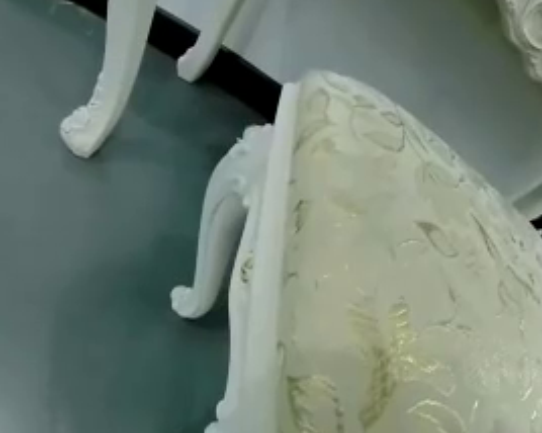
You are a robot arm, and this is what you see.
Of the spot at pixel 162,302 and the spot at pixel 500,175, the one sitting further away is the spot at pixel 500,175.
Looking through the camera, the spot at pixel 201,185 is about 66 cm away.
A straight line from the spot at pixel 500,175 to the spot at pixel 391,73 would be 42 cm long.
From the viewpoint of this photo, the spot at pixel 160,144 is 67 cm away.
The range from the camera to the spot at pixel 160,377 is 40 cm.
